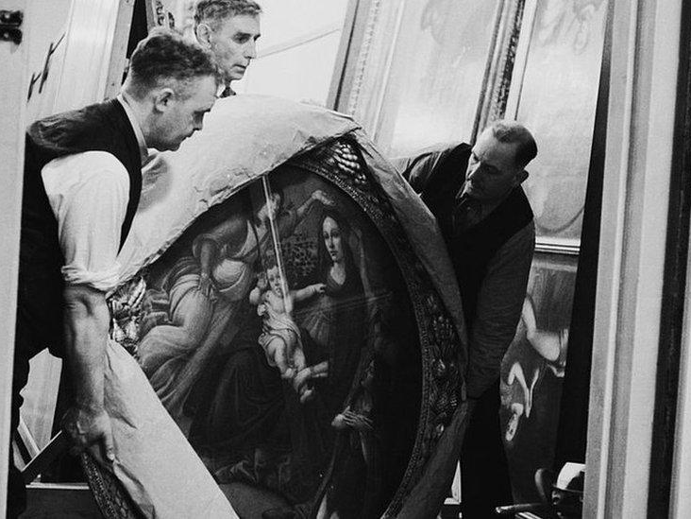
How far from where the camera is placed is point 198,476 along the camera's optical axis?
2.87m

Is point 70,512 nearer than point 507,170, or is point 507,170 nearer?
point 70,512

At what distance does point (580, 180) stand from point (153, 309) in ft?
4.52

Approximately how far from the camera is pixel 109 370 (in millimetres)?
2723

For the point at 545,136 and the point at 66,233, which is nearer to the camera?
the point at 66,233

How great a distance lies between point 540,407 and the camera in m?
3.43

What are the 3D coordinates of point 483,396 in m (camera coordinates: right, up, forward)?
(0.41, -0.41, 3.32)

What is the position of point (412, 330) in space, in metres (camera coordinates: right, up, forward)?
(0.19, -0.20, 3.18)

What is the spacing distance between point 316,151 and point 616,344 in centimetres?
99

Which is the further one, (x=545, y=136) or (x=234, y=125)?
(x=545, y=136)

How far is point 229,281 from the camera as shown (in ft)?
9.47

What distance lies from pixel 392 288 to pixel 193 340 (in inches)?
24.1

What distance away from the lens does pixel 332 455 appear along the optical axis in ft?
10.1

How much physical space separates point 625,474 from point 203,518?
1161mm

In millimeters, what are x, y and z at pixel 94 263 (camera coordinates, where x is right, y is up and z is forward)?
(-600, -9, 2631)

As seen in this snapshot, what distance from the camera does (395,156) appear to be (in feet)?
10.4

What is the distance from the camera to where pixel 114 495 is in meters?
2.76

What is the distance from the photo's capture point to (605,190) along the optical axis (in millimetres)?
3124

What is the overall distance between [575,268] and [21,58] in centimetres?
178

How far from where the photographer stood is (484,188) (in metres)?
3.29

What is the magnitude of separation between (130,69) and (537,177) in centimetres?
132
